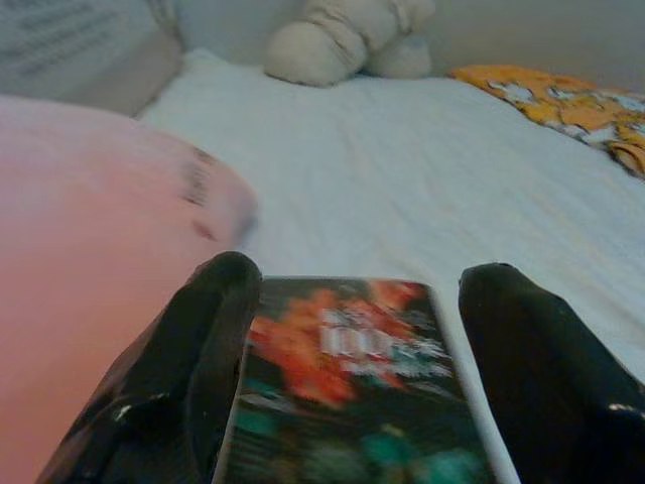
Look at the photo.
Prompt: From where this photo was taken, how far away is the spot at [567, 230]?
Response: 20.0 inches.

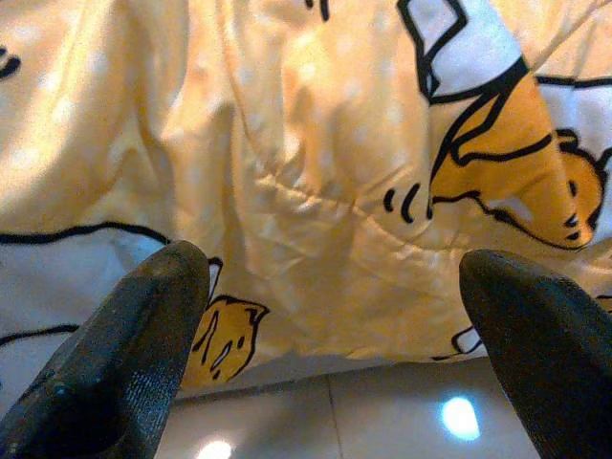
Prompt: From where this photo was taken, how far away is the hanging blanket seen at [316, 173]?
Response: 9.8 inches.

